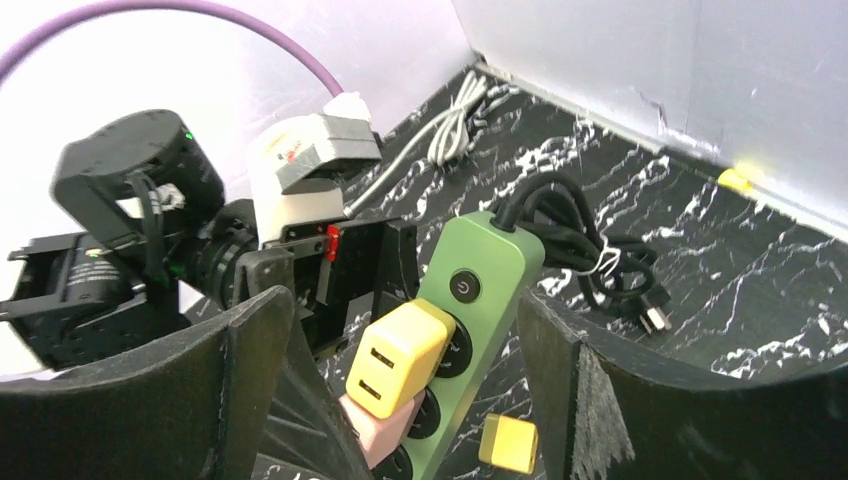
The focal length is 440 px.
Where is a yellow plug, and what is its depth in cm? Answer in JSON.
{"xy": [404, 342], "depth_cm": 18.4}
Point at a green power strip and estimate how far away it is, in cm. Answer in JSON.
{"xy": [484, 267], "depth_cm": 20.7}
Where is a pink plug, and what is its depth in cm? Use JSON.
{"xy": [381, 434], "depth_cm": 20.0}
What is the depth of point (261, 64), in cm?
59.2
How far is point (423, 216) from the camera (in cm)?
59.1
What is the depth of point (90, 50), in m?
0.49
